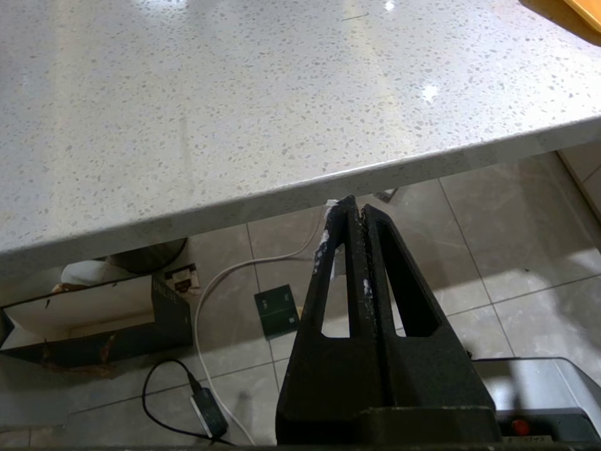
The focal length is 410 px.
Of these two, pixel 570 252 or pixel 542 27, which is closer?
pixel 542 27

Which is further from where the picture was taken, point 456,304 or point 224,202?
point 456,304

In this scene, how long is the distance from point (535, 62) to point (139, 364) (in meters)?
1.15

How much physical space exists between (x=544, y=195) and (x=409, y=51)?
1.11m

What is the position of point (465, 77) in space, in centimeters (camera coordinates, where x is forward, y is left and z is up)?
(32.5, -13.4, 12.0)

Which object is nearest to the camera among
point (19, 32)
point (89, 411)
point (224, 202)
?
point (224, 202)

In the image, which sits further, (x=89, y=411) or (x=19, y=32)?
(x=89, y=411)

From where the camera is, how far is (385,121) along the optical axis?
0.31 metres

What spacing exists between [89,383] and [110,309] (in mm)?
342

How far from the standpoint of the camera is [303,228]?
127.1 centimetres

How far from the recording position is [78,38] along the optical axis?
0.38 m

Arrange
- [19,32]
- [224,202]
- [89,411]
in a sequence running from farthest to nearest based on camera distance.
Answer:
1. [89,411]
2. [19,32]
3. [224,202]

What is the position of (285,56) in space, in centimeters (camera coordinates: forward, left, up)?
(35.0, 1.3, 14.4)

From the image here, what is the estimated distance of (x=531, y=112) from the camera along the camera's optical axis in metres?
0.31

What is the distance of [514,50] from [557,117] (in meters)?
0.08

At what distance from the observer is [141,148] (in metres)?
0.32

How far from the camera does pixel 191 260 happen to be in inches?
49.48

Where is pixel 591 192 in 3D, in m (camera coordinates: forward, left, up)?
(1.098, -0.821, 0.093)

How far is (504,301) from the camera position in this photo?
1.08 metres

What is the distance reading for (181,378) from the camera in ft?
3.63

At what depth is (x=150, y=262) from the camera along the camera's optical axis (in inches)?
46.24

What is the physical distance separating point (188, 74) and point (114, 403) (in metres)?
1.03

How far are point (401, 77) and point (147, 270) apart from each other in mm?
1042
